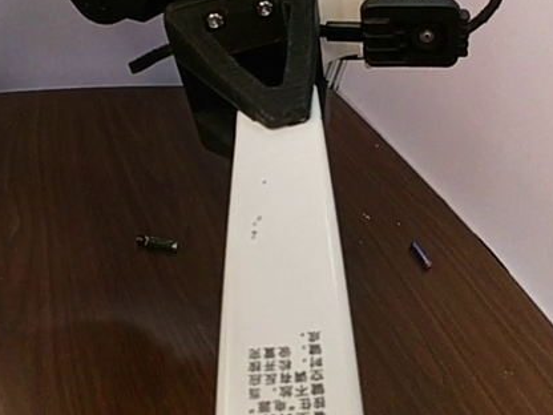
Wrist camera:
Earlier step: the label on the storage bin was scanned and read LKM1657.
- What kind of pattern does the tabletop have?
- It has a dark brown wood-grain pattern.
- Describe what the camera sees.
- A black gripper part reaches in from the top, with a long white object carrying printed text running down the middle of the view. Below is a dark brown wooden surface with a small cylinder lying on each side of the white object. Pale walls are visible behind and to the right.
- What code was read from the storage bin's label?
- LKM1657
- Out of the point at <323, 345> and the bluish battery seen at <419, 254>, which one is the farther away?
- The bluish battery seen at <419, 254>.
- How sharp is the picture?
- Somewhat soft and grainy
